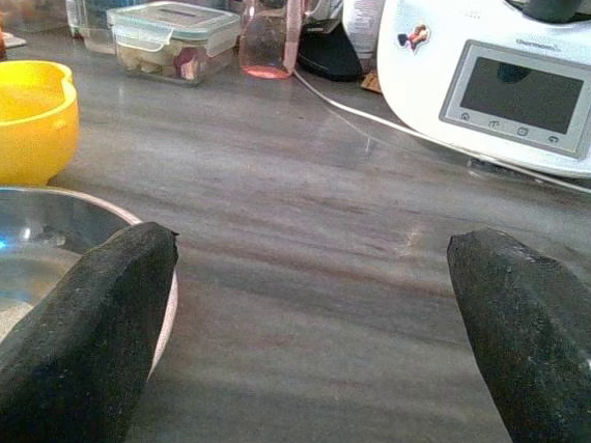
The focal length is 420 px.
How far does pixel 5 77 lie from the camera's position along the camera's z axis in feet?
0.87

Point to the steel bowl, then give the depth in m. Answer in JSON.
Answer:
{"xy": [21, 252], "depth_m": 0.195}

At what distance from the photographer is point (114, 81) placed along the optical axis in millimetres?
446

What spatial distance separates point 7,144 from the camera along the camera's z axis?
200 millimetres

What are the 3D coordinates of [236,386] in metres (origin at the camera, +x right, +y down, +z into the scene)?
(-0.023, 0.066, 0.168)

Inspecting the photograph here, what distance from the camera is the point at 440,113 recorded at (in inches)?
15.21

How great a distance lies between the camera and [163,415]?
0.504 ft

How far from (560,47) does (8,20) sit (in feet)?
1.97

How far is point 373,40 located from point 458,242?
1.814ft

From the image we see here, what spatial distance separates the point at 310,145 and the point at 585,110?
0.24 metres

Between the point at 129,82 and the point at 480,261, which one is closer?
the point at 480,261

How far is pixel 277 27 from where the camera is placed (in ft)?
1.70

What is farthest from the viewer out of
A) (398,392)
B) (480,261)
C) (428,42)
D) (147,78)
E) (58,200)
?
(147,78)

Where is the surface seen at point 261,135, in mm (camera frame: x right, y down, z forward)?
(-30, -78, 381)

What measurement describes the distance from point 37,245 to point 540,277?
207mm

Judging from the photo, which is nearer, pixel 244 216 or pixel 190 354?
pixel 190 354

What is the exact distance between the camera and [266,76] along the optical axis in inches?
21.02

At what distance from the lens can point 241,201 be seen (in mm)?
282
